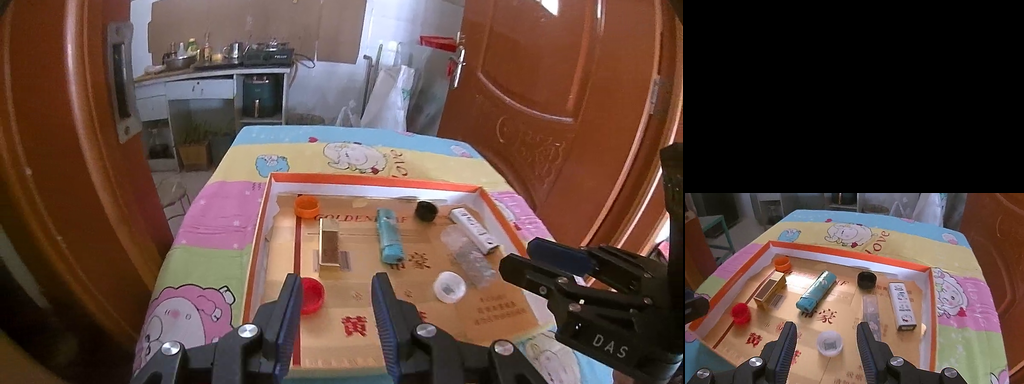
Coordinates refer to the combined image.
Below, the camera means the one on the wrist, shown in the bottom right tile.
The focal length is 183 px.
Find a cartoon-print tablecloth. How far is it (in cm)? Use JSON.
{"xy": [967, 331], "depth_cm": 19.7}
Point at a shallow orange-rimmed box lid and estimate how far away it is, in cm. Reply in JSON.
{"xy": [932, 302], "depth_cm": 21.2}
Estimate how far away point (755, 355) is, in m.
0.198
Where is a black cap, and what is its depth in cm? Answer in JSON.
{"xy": [867, 280], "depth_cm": 27.1}
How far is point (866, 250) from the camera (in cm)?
35.2
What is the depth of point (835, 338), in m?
0.200
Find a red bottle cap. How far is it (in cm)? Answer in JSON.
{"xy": [740, 312], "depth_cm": 23.5}
